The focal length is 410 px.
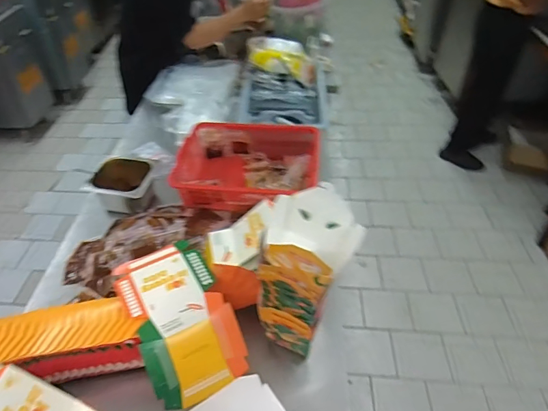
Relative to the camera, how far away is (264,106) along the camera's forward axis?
1454 mm

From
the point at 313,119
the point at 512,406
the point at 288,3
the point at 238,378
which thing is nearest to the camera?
the point at 238,378

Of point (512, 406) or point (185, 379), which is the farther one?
point (512, 406)

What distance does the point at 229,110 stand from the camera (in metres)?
1.477

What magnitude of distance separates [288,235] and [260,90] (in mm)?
921

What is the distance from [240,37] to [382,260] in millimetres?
1377

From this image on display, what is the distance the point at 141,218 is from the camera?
1.089 metres

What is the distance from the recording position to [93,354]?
0.732 metres

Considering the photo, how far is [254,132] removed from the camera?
4.331 ft

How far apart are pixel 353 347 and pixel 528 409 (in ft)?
2.075

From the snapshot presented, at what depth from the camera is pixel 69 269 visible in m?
1.004

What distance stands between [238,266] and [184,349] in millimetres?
184

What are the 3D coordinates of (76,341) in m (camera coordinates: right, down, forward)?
(-0.356, 0.244, 0.725)

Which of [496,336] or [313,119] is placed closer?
[313,119]

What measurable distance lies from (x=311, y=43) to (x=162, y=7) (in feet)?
2.251

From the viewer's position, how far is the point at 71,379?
2.494 feet

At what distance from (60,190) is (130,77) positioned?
3.815 ft

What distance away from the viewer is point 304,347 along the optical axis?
0.779m

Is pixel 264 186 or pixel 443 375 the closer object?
pixel 264 186

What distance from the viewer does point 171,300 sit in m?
0.770

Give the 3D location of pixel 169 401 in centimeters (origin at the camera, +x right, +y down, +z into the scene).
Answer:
(-18.6, 34.7, 72.8)

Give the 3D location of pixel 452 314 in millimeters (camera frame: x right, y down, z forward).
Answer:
(770, 471, 1881)

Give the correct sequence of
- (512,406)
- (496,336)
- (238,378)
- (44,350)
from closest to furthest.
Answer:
(44,350) < (238,378) < (512,406) < (496,336)
